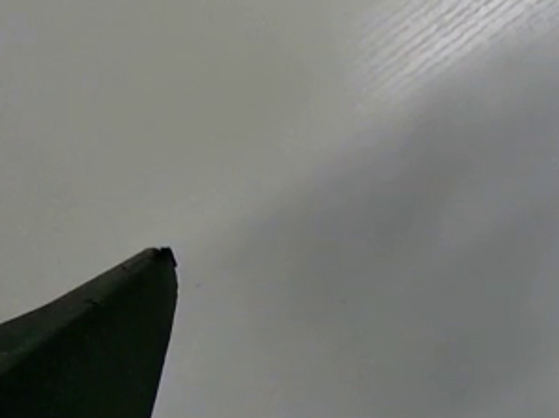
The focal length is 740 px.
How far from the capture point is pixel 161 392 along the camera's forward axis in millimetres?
412

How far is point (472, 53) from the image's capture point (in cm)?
32.9

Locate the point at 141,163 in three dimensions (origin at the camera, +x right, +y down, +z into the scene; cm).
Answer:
(-6.8, -2.4, 38.8)

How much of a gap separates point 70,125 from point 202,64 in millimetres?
78

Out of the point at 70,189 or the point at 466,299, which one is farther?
the point at 70,189

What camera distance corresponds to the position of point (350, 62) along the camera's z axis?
346 mm

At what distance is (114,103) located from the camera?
15.13 inches

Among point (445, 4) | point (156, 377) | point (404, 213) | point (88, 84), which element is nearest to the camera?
point (156, 377)

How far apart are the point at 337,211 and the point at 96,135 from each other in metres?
0.129

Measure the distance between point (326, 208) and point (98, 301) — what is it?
252 millimetres

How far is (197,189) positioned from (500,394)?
0.601 feet

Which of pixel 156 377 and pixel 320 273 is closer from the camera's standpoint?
pixel 156 377

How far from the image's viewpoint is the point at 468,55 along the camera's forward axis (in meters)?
0.330

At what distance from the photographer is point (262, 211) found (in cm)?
37.6

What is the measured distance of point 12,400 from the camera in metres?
0.095

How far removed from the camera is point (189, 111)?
37.5 centimetres

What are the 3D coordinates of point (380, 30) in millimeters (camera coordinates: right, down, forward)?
(47, -84, 339)

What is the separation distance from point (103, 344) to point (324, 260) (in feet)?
0.841

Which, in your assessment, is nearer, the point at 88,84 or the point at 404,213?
the point at 404,213

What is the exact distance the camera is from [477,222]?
13.59 inches

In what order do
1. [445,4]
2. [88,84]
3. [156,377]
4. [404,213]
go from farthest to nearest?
[88,84] > [404,213] > [445,4] > [156,377]

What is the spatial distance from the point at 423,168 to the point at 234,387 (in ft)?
0.502

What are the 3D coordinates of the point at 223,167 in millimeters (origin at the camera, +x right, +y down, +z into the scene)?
(-27, -21, 376)
